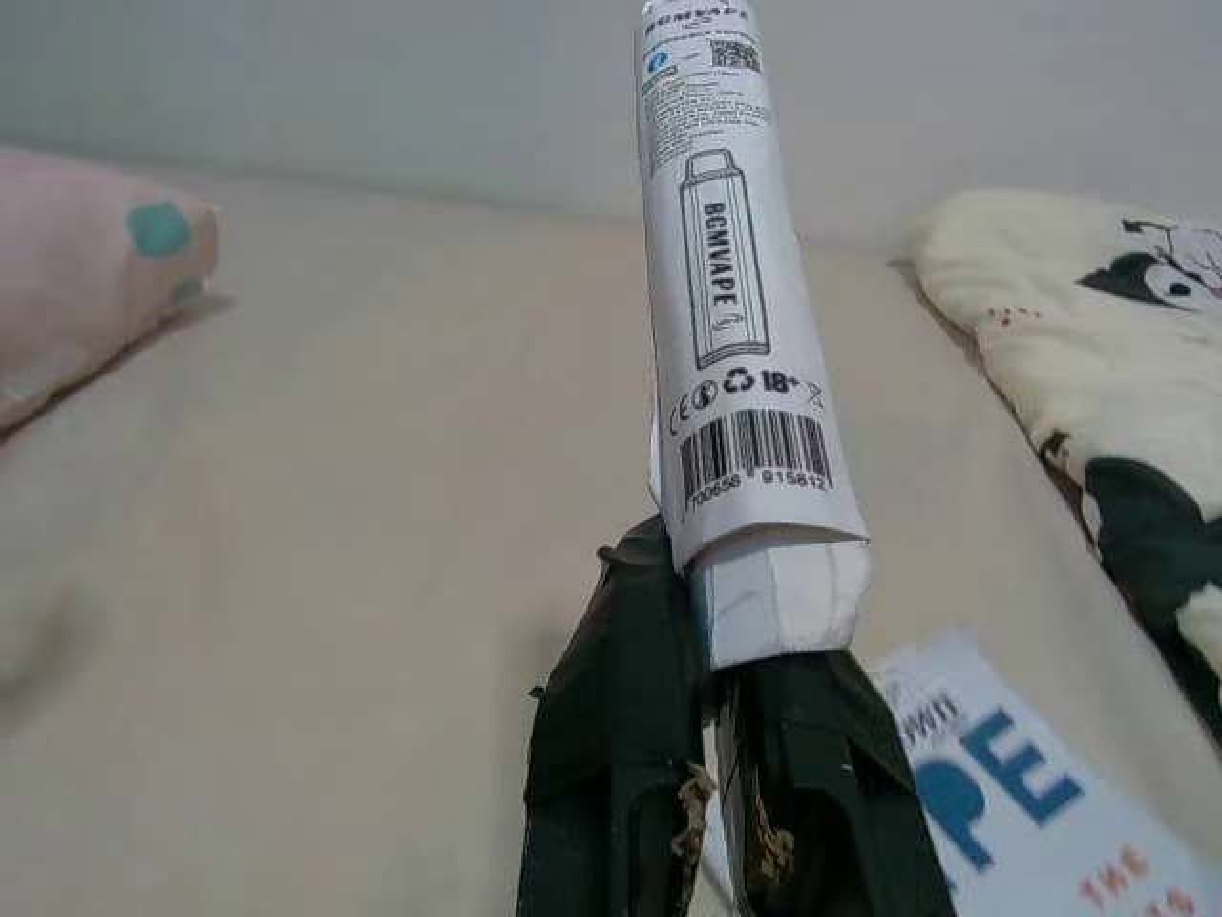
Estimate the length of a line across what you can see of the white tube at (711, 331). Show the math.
Real size ≈ 2.1 cm
Opposite edges: (655, 343), (812, 310)
Size in pixels = sqrt((812 - 655)^2 + (343 - 310)^2) = 160 px
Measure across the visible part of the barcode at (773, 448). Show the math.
Real size ≈ 1.6 cm
Opposite edges: (680, 458), (824, 444)
Size in pixels = sqrt((824 - 680)^2 + (458 - 444)^2) = 145 px
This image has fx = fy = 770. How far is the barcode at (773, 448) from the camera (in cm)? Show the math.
Distance = focal length * real size / size in pixels = 770 * 1.6 / 145 = 8.5 cm
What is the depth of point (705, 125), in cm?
12.3
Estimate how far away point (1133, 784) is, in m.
0.31
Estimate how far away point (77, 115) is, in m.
0.88
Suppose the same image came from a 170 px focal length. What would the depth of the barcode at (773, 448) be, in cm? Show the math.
Distance = focal length * real size / size in pixels = 170 * 1.6 / 145 = 1.9 cm
